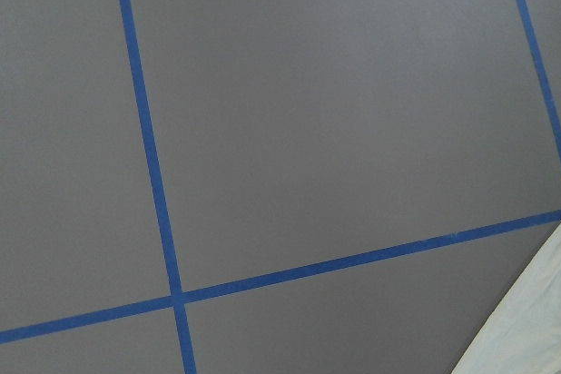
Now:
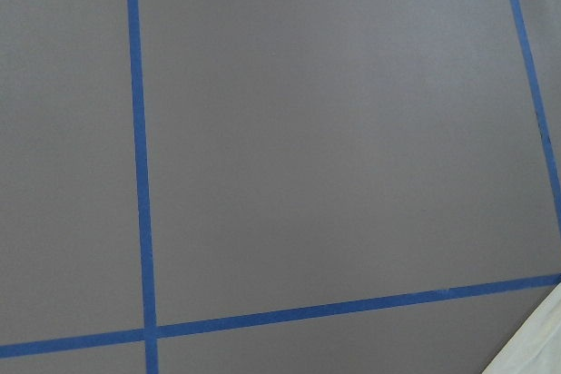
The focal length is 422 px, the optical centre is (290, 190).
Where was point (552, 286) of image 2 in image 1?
[558, 221]
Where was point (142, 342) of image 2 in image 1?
[171, 308]
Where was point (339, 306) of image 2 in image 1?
[354, 258]
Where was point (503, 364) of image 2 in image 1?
[515, 299]
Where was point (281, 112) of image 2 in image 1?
[280, 77]
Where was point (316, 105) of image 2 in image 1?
[313, 67]
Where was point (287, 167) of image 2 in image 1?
[291, 130]
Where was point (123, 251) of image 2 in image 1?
[143, 226]
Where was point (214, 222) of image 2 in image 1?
[226, 190]
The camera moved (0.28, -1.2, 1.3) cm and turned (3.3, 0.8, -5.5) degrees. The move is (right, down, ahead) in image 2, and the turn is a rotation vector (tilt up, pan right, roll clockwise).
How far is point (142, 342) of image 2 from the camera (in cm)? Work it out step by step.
Same point in image 1: (171, 308)
Lens distortion: small
Without the rotation = (171, 308) rotated by (-3.3, -0.8, 5.5) degrees = (150, 323)
Shift in y = 323 - 342 = -19 px
Pixels from centre = 323 - 190 = 133 px
Depth = (focal length · move down - pixels from centre · move ahead) / shift = (422 · (-1.2) - 133 · 1.3) / (-19) = (-506.4 - 172.9) / (-19) = -679.3 / (-19) = 35.8 cm
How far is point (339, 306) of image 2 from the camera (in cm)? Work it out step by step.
Same point in image 1: (354, 258)
Lens distortion: small
Without the rotation = (354, 258) rotated by (-3.3, -0.8, 5.5) degrees = (341, 289)
Shift in y = 289 - 306 = -17 px
Pixels from centre = 289 - 190 = 99 px
Depth = (focal length · move down - pixels from centre · move ahead) / shift = (422 · (-1.2) - 99 · 1.3) / (-17) = (-506.4 - 128.7) / (-17) = -635.1 / (-17) = 37.4 cm
